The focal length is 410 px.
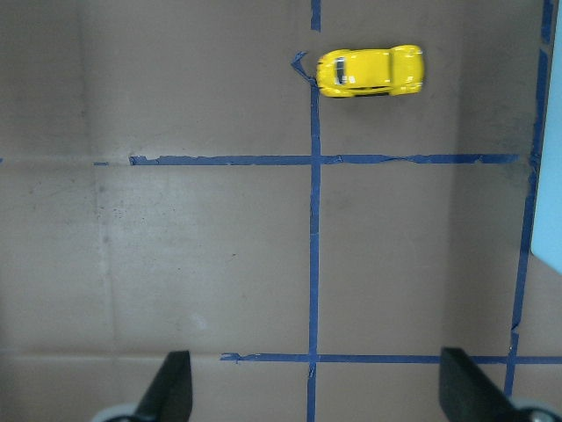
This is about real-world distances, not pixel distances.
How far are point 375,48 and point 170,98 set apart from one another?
226 millimetres

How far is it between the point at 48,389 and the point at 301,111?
1.562ft

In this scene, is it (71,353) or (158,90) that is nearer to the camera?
(158,90)

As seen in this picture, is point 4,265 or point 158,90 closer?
point 158,90

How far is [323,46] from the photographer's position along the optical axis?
42.8 centimetres

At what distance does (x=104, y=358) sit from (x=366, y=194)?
0.382m

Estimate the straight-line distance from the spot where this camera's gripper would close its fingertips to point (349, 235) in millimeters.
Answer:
313

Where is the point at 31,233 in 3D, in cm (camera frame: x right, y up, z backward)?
(-30.3, -3.0, -48.0)

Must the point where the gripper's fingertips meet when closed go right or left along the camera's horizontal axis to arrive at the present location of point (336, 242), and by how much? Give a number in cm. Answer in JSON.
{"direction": "right", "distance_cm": 4.7}

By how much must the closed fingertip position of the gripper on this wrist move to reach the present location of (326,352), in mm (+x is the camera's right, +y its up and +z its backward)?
(38, -116, -335)

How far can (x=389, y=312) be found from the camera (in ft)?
1.579

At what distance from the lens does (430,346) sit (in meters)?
0.487

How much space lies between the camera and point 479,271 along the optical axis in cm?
46.7

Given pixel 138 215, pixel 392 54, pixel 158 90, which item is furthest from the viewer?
pixel 138 215

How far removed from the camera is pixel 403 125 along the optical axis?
1.445 ft

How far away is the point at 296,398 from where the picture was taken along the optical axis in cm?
50.9

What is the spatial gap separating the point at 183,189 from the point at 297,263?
0.513 ft

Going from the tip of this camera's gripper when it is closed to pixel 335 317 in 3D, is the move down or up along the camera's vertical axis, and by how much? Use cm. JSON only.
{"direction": "down", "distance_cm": 7.1}

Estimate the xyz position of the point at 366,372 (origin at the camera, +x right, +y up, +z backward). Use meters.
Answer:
(0.098, -0.201, -0.497)

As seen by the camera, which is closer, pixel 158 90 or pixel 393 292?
pixel 158 90

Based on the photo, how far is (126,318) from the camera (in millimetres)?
497

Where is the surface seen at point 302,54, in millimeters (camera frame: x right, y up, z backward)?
(17, 162, -430)

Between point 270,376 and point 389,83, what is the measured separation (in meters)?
0.370

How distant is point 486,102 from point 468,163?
0.066 m

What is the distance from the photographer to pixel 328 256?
0.471 metres

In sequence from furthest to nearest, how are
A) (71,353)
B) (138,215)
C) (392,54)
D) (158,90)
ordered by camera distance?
(71,353) > (138,215) > (158,90) > (392,54)

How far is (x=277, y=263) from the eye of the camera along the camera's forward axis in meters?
0.475
